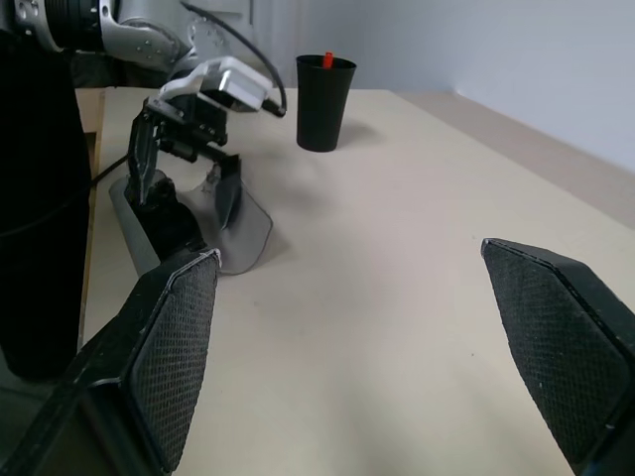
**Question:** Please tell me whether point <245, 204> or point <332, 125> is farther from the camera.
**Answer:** point <332, 125>

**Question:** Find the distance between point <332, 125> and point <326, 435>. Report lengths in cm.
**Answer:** 42.1

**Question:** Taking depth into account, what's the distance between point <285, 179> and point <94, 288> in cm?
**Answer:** 24.6

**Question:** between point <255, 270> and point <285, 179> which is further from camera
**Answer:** point <285, 179>

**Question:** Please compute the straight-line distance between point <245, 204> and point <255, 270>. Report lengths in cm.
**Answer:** 9.3

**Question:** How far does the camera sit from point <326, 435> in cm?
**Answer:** 22.7

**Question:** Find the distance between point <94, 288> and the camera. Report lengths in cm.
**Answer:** 30.4

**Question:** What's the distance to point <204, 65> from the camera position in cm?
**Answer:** 30.4

